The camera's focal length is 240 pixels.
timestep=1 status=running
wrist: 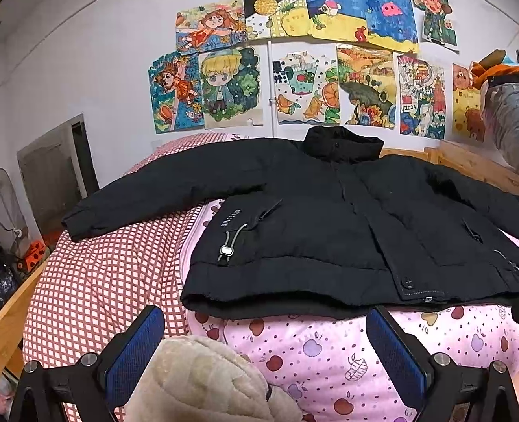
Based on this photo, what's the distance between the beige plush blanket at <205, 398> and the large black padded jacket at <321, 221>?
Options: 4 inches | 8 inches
8 inches
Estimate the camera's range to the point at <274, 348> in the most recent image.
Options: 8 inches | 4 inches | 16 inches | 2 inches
8 inches
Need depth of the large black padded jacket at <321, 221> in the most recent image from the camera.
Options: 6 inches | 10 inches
10 inches
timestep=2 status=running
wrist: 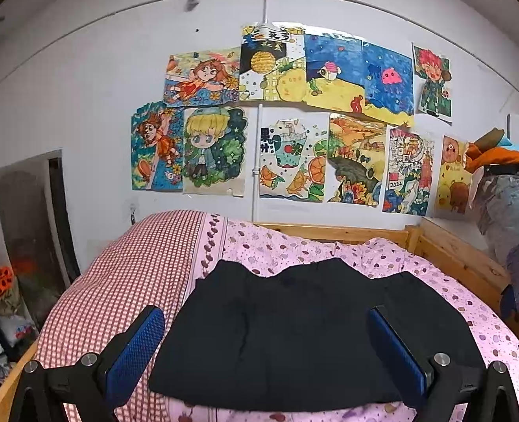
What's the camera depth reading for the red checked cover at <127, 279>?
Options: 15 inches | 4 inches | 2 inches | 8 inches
15 inches
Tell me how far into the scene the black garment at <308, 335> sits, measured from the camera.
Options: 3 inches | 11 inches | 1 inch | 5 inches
11 inches
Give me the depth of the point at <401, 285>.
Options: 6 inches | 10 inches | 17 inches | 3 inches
17 inches
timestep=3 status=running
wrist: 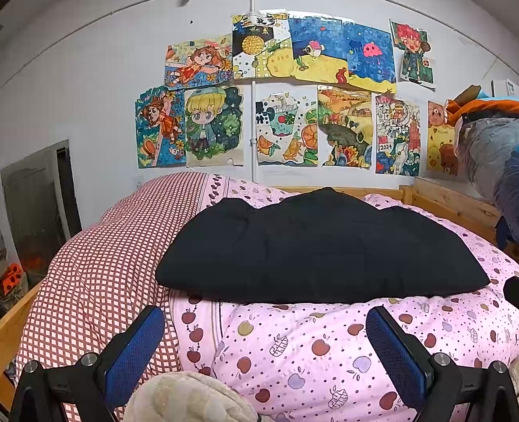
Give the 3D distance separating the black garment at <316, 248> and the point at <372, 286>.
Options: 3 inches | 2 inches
3 inches
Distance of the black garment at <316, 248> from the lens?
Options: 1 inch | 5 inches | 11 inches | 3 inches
11 inches
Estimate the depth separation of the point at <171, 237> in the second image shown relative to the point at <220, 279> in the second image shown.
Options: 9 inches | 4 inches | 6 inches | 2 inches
6 inches
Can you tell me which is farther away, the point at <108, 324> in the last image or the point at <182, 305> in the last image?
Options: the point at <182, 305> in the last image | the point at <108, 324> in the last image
the point at <182, 305> in the last image
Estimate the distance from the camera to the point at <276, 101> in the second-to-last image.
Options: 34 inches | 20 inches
34 inches
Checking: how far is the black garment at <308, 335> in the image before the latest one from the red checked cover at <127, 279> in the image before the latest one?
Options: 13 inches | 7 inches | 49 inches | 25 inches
13 inches
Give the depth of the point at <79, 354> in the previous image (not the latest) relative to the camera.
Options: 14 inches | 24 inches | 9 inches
9 inches
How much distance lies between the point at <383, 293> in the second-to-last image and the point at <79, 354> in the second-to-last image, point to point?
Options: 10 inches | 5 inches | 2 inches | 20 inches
20 inches
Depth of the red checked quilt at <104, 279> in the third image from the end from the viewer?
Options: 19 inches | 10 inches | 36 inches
10 inches
